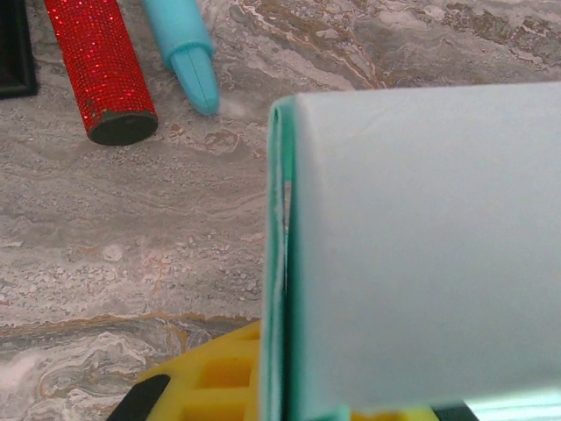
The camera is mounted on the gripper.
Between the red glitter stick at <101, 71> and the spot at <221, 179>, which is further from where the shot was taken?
The spot at <221, 179>
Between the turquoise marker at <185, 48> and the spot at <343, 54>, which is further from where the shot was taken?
The spot at <343, 54>
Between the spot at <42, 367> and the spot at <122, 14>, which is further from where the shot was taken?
The spot at <122, 14>
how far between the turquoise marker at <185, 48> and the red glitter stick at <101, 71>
4.9 cm
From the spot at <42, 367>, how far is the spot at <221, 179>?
14.2 cm
